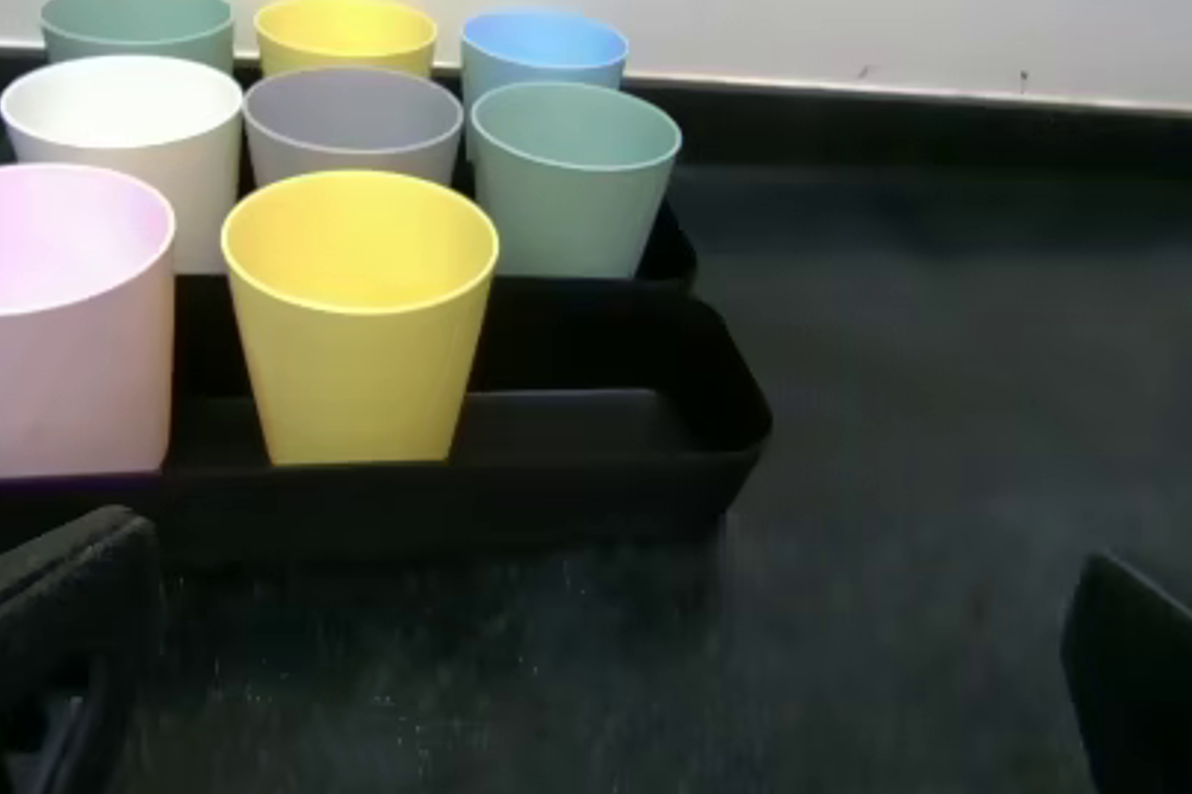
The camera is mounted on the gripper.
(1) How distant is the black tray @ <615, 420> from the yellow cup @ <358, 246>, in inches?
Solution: Just about 4.4 inches.
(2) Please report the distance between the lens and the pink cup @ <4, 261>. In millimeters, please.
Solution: It's 267 millimeters away.
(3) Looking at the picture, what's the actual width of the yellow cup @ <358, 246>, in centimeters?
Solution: Probably around 6.0 centimeters.
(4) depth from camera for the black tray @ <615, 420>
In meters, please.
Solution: It's about 0.340 meters away.
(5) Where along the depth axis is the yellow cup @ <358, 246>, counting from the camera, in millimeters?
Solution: Close to 288 millimeters.
